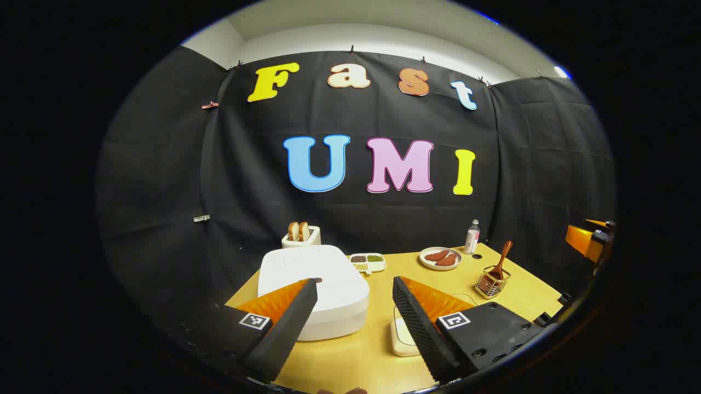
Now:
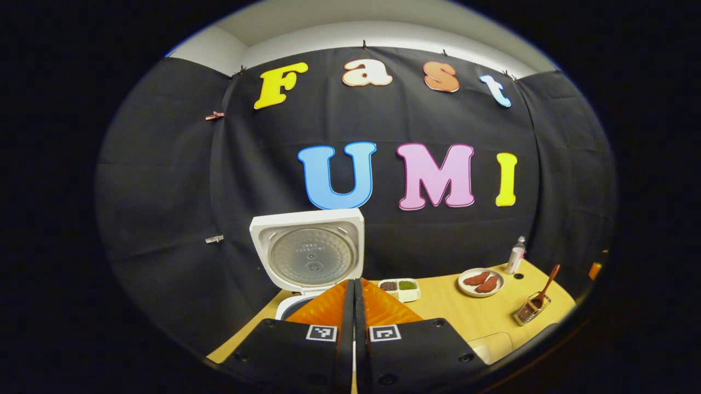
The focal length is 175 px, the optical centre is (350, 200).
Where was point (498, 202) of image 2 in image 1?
[455, 191]
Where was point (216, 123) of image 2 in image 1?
[210, 112]
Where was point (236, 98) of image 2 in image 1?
[232, 90]
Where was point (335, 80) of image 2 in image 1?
[321, 81]
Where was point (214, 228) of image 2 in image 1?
[201, 208]
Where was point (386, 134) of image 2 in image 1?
[359, 129]
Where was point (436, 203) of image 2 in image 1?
[398, 188]
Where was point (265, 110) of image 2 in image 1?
[257, 103]
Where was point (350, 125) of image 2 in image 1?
[330, 120]
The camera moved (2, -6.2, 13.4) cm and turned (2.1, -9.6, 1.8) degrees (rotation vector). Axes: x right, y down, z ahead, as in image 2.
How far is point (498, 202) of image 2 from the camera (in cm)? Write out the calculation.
Match in image 1: (455, 191)
Lens distortion: too large to triangulate
Depth by eye ~ 62.2 cm
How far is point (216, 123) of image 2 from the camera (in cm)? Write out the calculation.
Match in image 1: (210, 112)
Lens distortion: too large to triangulate
Depth by eye ~ 66.3 cm
